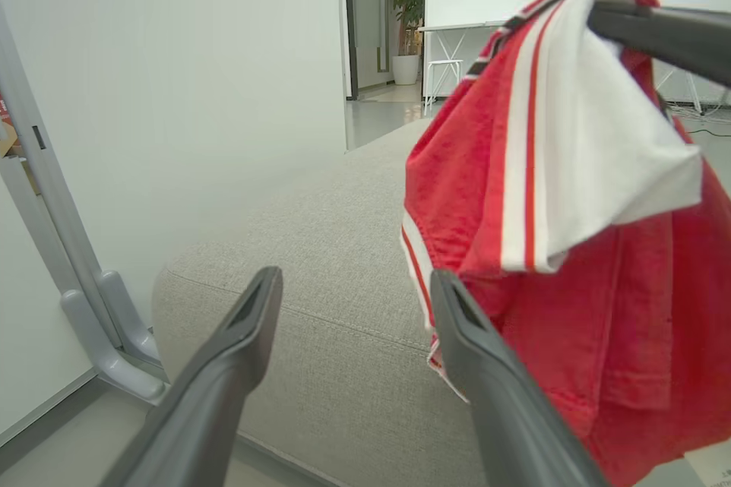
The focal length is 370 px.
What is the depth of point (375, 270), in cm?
39.8
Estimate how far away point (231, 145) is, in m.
0.885
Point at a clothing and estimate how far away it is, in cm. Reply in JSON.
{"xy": [626, 291], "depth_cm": 15.8}
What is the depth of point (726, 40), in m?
0.116
